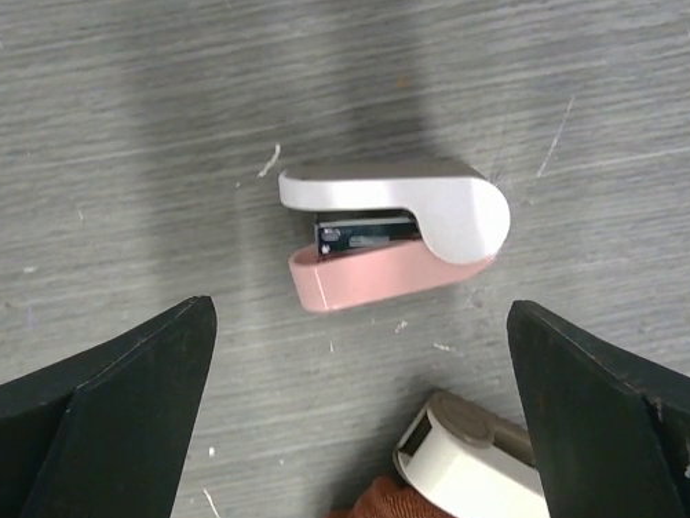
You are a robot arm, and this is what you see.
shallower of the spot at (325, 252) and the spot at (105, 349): The spot at (105, 349)
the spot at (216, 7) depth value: 15.8 cm
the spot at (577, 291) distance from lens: 18.9 cm
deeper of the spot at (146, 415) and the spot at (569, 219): The spot at (569, 219)
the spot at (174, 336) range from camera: 12.4 cm
